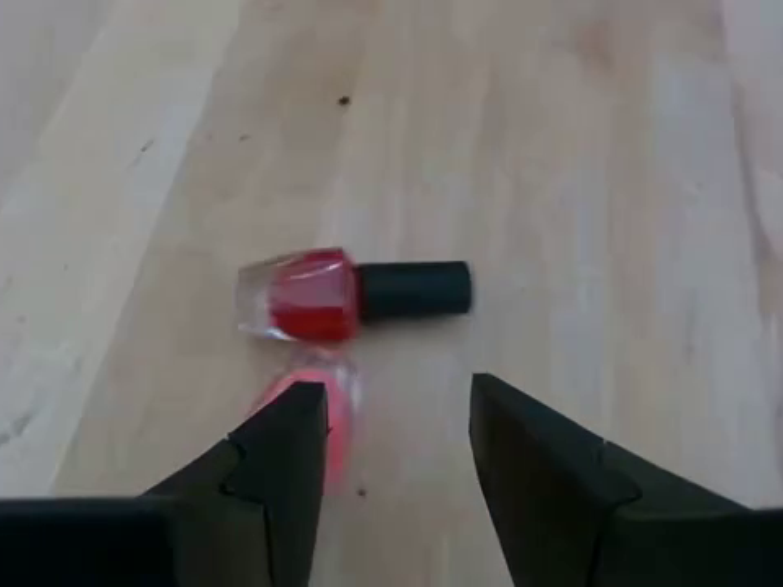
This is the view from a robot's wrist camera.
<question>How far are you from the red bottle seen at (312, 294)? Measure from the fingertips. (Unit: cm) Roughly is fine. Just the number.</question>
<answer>4</answer>
